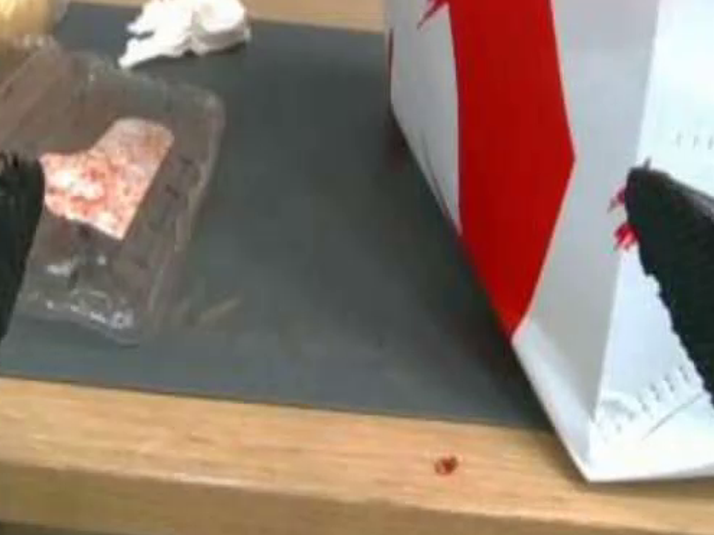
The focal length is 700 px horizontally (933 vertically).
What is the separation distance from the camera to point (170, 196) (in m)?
0.361

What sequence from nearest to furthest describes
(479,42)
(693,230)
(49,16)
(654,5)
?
(693,230), (654,5), (479,42), (49,16)

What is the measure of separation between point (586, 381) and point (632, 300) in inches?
1.17

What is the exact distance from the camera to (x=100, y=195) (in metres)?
0.333

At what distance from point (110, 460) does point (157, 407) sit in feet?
0.082

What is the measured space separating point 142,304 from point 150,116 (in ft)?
0.504

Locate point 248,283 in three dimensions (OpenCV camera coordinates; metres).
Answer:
(-0.052, 0.005, 0.330)

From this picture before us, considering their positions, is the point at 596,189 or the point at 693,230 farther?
the point at 596,189

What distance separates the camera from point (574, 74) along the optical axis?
0.238 m

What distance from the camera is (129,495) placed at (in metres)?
0.255

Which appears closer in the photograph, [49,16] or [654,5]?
[654,5]

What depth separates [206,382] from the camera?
0.281 m

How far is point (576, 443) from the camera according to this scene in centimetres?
27.8

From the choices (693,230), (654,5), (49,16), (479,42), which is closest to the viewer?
(693,230)

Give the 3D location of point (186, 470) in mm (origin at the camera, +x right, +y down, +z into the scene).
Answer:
(-63, 55, 256)

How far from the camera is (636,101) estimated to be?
23.1cm

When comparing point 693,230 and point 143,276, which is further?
point 143,276

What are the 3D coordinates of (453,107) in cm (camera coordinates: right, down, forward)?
(3.9, -5.0, 29.2)

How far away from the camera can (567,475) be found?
289mm

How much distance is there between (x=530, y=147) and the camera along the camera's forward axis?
0.850ft

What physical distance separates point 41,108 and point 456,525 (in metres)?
0.284

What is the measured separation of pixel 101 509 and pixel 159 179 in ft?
0.504

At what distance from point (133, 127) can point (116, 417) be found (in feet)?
0.592
